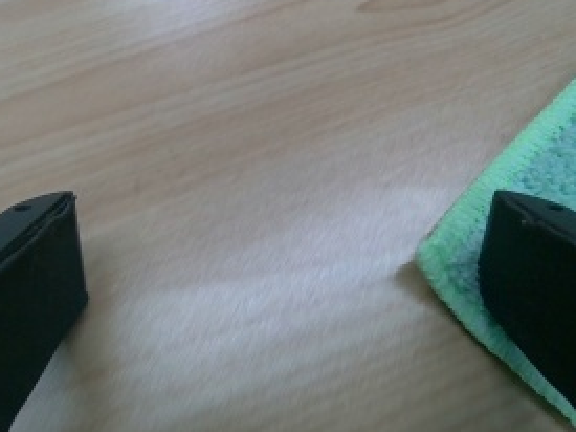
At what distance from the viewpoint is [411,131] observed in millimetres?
121

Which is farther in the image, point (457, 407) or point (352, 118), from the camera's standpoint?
point (352, 118)

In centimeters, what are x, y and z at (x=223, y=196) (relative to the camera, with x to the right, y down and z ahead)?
(-1.6, -0.5, 10.8)

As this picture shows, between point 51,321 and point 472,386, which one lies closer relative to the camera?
point 51,321

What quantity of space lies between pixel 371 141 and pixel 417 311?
0.144ft

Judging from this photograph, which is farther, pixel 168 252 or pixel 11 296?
pixel 168 252

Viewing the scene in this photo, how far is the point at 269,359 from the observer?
9.3cm

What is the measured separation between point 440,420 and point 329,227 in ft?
0.150

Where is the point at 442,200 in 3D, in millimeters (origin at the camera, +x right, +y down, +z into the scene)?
(37, -4, 113)

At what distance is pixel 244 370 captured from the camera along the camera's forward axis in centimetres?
9.2

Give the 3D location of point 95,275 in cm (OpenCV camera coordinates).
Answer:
(-4.3, 1.3, 9.7)

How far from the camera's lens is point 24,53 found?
12.1cm

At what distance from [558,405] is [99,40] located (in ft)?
0.466

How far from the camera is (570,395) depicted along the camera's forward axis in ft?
0.242

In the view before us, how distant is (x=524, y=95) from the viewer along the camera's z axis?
0.129 meters

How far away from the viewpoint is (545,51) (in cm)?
13.7

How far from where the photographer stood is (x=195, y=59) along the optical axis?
125 millimetres

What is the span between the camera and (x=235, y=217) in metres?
0.106

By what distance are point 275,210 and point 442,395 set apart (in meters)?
0.053

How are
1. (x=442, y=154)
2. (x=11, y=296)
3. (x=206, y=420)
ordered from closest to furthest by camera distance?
1. (x=11, y=296)
2. (x=206, y=420)
3. (x=442, y=154)

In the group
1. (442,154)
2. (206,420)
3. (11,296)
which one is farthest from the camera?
(442,154)

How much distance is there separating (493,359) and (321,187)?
0.052 metres
